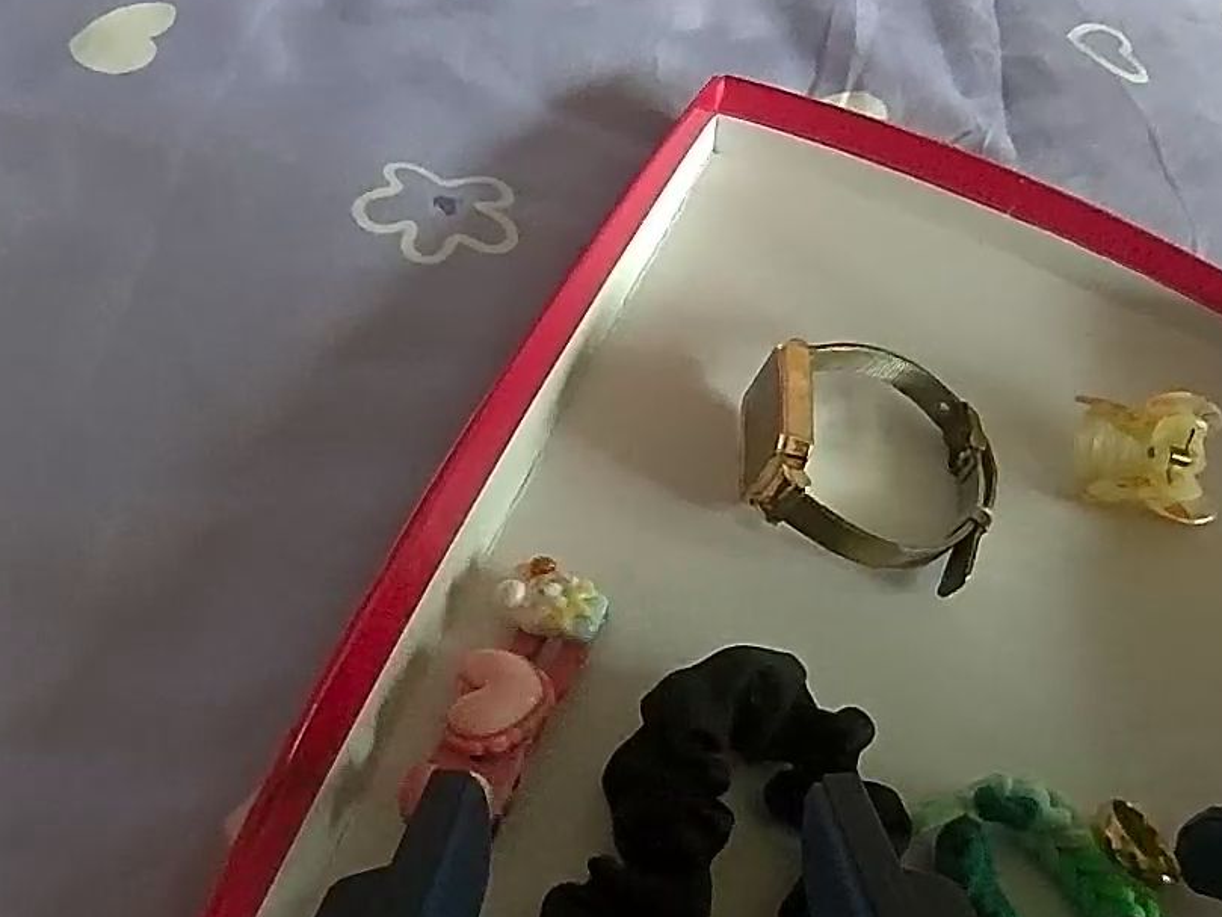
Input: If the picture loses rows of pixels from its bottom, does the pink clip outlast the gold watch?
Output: no
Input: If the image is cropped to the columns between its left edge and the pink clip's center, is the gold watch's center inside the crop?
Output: no
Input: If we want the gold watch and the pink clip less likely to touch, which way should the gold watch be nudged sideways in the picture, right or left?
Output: right
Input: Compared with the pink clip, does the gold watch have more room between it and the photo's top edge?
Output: no
